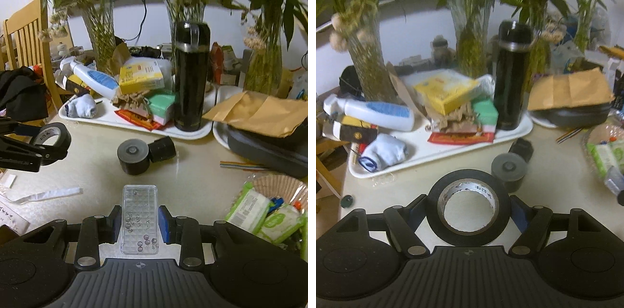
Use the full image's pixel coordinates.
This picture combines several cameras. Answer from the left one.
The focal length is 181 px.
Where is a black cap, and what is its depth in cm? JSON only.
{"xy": [162, 149], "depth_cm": 32.8}
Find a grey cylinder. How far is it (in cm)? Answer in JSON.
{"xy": [133, 156], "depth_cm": 31.9}
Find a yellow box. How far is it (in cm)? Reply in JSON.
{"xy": [141, 76], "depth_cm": 36.9}
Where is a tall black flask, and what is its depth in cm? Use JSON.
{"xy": [190, 76], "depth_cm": 29.5}
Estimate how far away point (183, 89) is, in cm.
32.7
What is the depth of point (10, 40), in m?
0.60
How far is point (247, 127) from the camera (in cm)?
24.2
